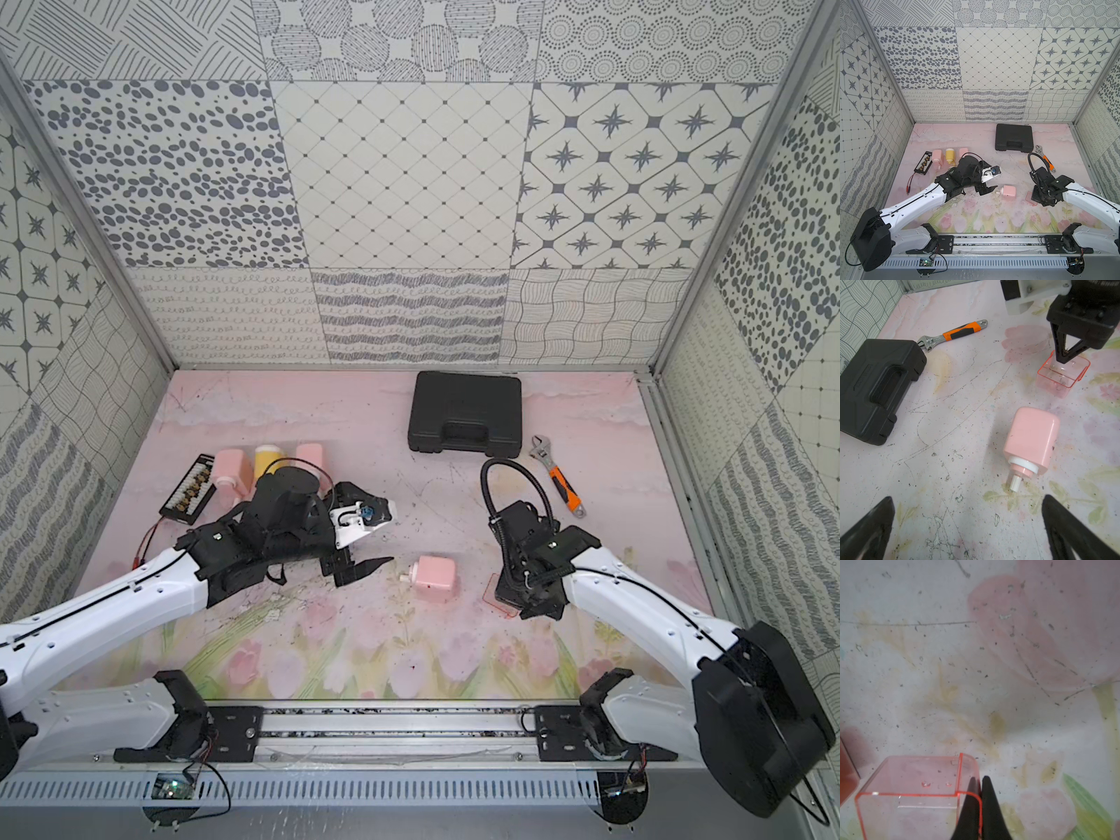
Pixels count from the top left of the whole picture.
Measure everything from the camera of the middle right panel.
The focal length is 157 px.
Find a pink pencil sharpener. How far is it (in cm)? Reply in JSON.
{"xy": [1055, 382], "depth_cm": 28.5}
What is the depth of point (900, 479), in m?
0.300
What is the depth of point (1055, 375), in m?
0.290
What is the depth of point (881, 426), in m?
0.322
